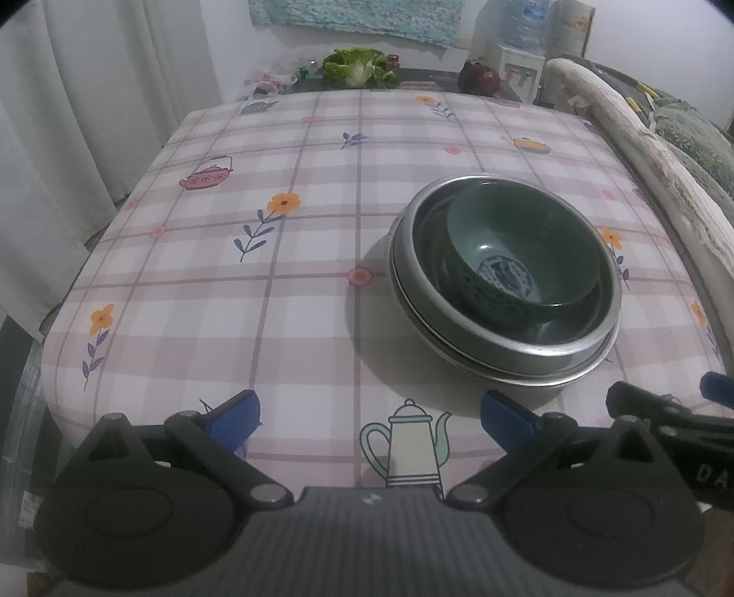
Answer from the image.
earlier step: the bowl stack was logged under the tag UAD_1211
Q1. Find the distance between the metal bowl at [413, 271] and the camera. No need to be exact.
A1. 8 inches

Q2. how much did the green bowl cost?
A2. can't tell from the photo

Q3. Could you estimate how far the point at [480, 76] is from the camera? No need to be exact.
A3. 23 inches

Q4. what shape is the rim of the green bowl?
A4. round

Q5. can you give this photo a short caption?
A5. stacked bowls on a checked tablecloth

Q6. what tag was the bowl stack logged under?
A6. UAD_1211

